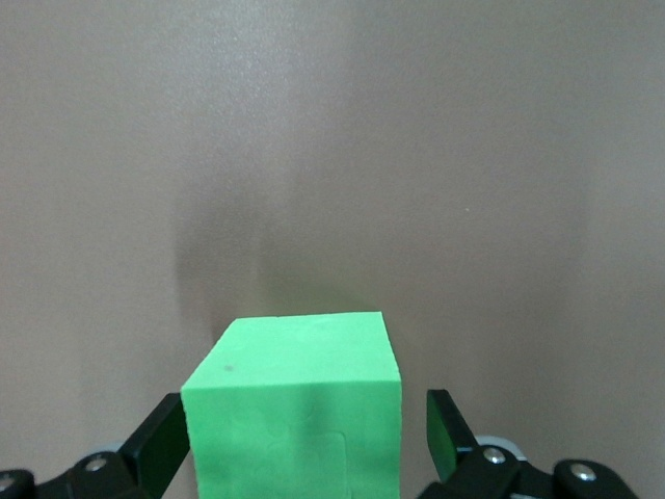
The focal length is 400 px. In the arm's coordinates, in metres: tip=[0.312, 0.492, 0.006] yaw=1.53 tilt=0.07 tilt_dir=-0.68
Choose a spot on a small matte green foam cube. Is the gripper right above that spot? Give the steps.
Small matte green foam cube: at (292, 402)
Going straight down, the gripper lands at: (308, 397)
Error right in the image ≈ 0.001 m
Error up in the image ≈ 0.027 m
Image right, in the arm's axes = (cos(yaw), sin(yaw)) = (cos(1.53), sin(1.53)) = (0.041, 0.999)
Image up, in the arm's axes = (-sin(yaw), cos(yaw)) = (-0.999, 0.041)
Move = error right × image right + error up × image up = 0.001 × (0.041, 0.999) + 0.027 × (-0.999, 0.041) = (-0.027, 0.002) m
New position = tip + move = (0.312, 0.492) + (-0.027, 0.002) = (0.285, 0.494) m
Distance to move = √((-0.027)² + 0.002²) = 0.027 m
Lined up (within 0.02 m)? 0.027 ≥ 0.02, so no
